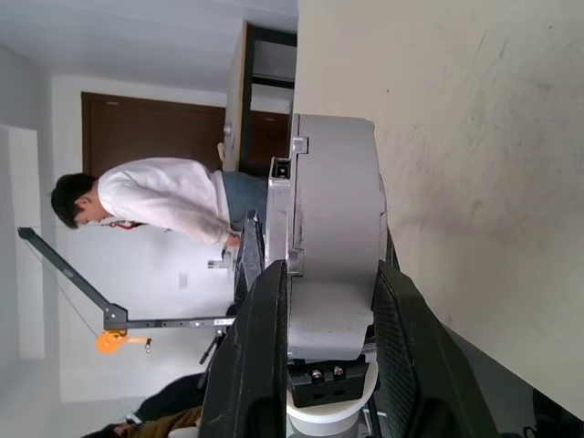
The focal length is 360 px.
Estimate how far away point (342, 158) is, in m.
0.10
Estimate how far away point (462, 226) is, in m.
0.23
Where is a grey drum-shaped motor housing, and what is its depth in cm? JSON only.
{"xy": [327, 221], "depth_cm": 9.0}
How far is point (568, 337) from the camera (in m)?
0.17
